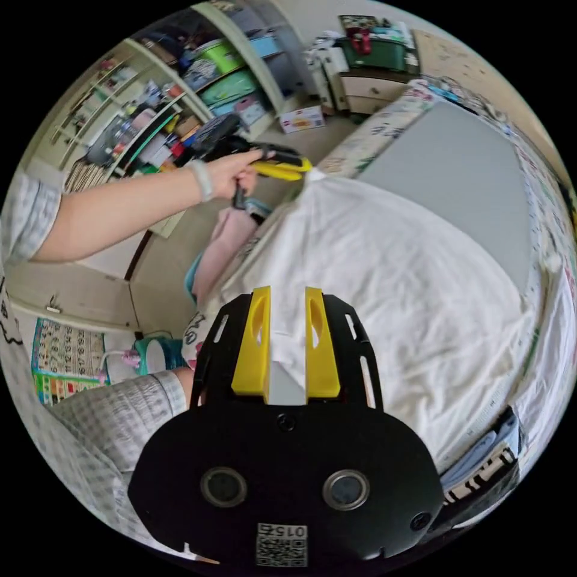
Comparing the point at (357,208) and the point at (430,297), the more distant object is the point at (357,208).
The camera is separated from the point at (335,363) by 6.8 cm.
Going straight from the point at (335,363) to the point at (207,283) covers 50.0 cm.
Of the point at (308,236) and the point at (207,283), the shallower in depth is the point at (308,236).
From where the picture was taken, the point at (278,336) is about 22.4 cm away.
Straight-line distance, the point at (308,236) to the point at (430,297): 19.6 cm.
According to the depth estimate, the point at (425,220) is 18.2 cm from the camera.
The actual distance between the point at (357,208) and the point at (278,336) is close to 22.6 cm.
